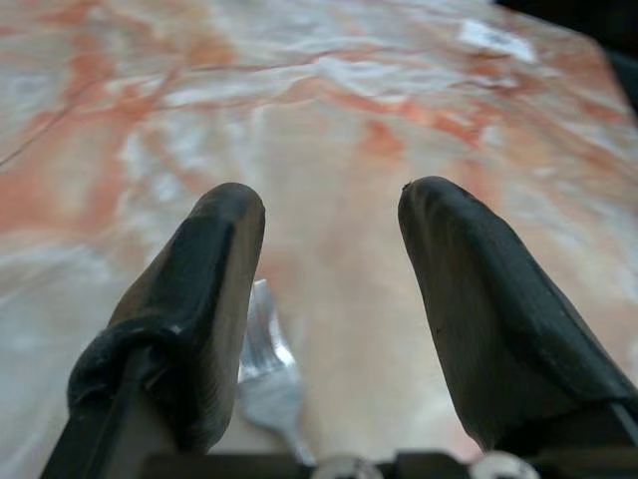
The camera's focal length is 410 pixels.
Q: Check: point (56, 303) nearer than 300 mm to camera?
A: yes
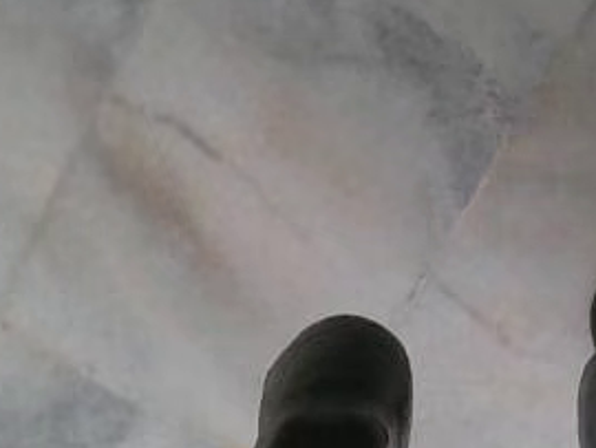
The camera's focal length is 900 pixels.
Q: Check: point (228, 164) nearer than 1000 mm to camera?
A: yes
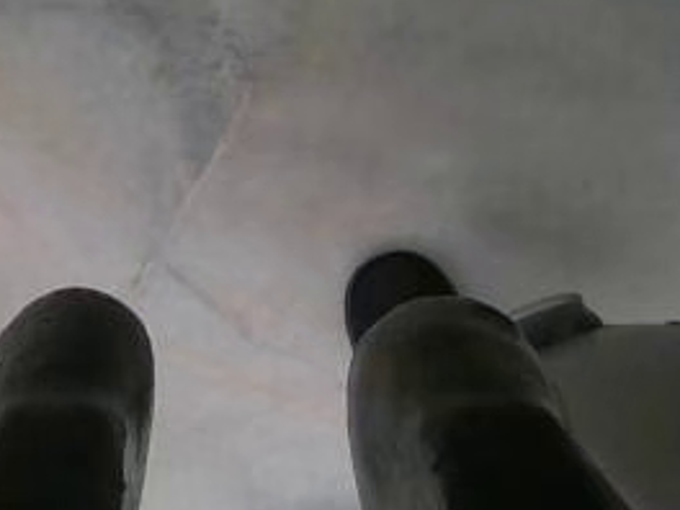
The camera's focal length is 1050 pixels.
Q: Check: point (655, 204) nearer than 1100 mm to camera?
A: yes
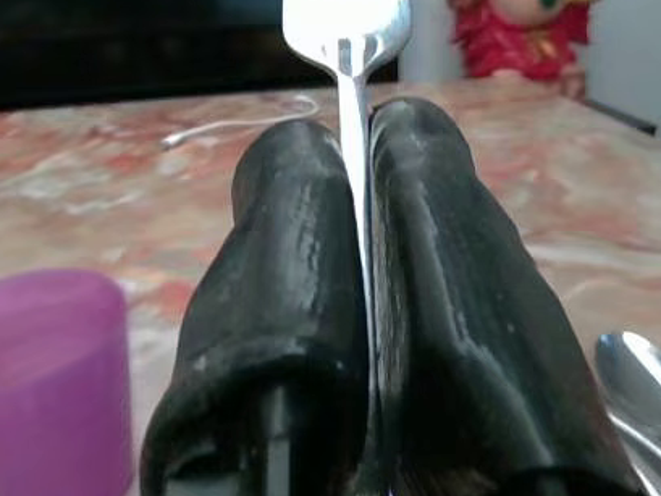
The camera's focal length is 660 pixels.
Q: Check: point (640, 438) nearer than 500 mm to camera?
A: yes
